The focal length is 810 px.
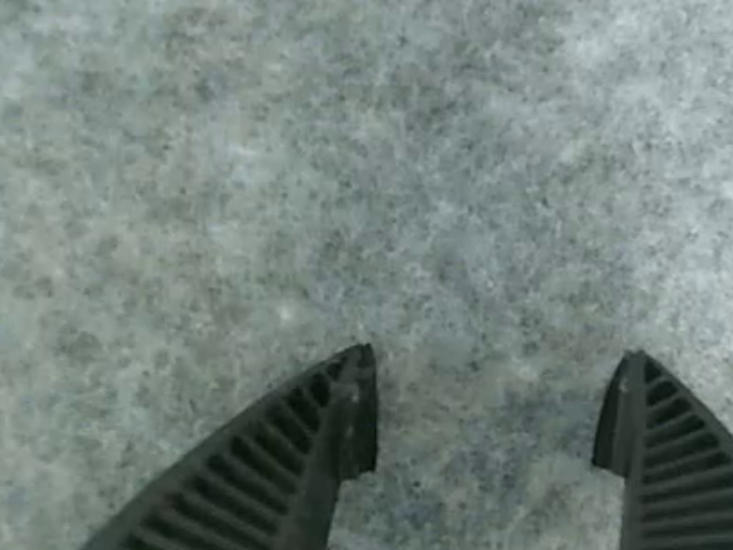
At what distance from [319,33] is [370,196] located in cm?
2.7

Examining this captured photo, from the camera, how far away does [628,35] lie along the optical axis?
13.3 centimetres

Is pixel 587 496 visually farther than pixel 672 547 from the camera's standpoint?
Yes

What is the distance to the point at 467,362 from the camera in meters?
0.13

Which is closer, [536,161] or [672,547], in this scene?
[672,547]

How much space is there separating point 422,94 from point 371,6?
16 mm

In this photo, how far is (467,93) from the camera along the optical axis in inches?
5.10

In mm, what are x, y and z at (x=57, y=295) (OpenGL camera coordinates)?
(-44, -3, -123)

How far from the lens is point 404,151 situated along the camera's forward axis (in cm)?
12.8

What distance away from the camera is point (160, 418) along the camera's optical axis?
12.3cm

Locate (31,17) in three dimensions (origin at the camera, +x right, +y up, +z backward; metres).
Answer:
(-0.049, 0.038, -0.124)

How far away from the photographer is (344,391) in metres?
0.11

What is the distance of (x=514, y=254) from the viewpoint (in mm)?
129

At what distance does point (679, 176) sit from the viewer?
13.2 cm

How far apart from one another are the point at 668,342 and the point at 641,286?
0.034ft

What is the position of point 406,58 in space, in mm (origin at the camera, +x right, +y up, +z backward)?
(6, 34, -129)

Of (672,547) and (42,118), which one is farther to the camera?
(42,118)

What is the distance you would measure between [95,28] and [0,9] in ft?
0.04

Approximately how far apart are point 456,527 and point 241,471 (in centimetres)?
4.3

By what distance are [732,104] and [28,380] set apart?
11.9 cm

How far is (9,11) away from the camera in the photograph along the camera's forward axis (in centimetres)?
12.4
